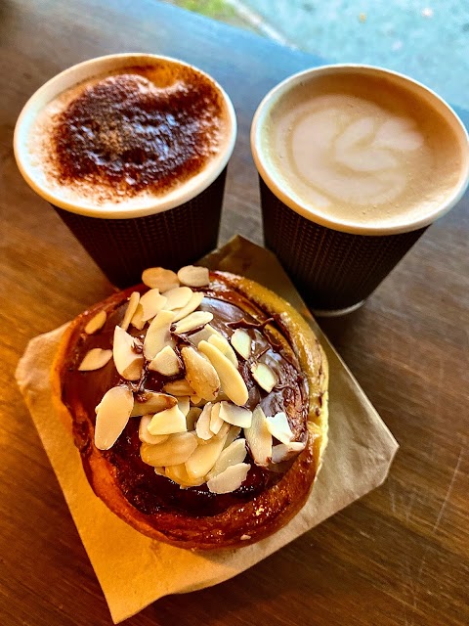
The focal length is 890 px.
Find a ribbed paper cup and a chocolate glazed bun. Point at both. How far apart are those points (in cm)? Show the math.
Ribbed paper cup: pixel (147, 218), depth ~ 34.1 cm
Chocolate glazed bun: pixel (208, 423), depth ~ 30.2 cm
Offset across the image ~ 7.8 cm
Depth offset = 34.1 - 30.2 = 3.9 cm
Total distance = sqrt(offset across the image**2 + depth offset**2) = sqrt(7.8**2 + 3.9**2) = 8.7 cm
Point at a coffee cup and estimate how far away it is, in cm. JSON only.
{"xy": [131, 159], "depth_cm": 34.7}
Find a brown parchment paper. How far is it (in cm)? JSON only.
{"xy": [184, 568], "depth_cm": 32.5}
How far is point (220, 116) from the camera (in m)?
0.360
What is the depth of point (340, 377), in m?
0.359
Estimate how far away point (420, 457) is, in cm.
35.9
